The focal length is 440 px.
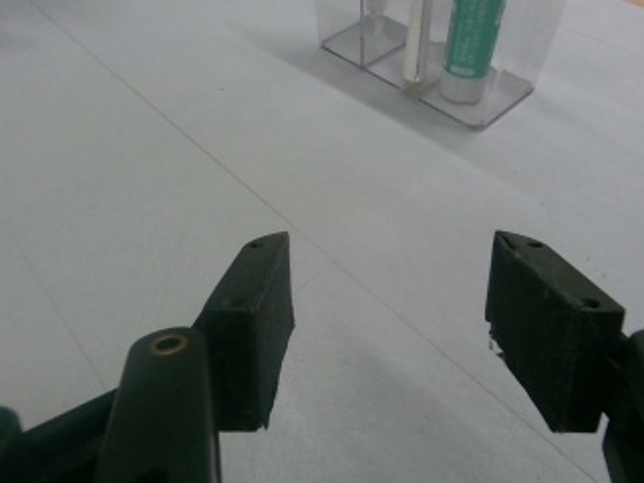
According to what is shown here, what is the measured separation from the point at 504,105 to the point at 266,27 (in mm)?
173

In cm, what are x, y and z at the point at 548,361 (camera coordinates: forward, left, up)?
(7.4, -4.0, -2.1)

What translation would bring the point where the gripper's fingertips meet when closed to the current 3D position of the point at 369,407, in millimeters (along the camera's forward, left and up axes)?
(34, 0, -49)

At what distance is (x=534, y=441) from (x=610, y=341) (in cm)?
8.6

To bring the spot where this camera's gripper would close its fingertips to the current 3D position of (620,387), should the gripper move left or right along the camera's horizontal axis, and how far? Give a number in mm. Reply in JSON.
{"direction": "right", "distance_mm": 30}

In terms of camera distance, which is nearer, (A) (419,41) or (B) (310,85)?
(A) (419,41)

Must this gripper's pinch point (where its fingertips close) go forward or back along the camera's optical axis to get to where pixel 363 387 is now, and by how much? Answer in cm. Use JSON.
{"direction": "forward", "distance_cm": 3.8}

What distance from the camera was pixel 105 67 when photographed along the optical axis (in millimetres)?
285

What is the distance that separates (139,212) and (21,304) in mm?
59

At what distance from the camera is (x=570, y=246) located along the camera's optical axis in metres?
0.18

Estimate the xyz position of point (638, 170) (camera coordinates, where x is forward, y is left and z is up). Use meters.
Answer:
(0.200, -0.153, 0.035)

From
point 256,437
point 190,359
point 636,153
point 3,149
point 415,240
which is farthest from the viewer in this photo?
point 3,149

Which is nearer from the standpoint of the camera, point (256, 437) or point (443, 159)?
point (256, 437)

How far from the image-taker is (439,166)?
0.21 metres

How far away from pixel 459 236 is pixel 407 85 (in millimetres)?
102

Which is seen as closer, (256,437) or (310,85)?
(256,437)

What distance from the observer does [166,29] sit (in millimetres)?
310

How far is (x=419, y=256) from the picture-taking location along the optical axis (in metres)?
0.18

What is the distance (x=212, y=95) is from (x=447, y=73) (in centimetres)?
13.4

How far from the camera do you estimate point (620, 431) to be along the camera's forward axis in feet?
0.21

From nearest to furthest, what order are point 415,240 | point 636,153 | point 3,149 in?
point 415,240
point 636,153
point 3,149

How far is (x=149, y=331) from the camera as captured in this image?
0.554 feet

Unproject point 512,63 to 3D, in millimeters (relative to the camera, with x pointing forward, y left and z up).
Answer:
(201, -90, 85)

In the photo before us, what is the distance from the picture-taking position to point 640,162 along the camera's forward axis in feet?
0.66

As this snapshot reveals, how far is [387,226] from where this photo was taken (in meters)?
0.19

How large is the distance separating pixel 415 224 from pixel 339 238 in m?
0.03

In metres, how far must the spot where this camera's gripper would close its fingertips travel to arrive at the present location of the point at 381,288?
0.06
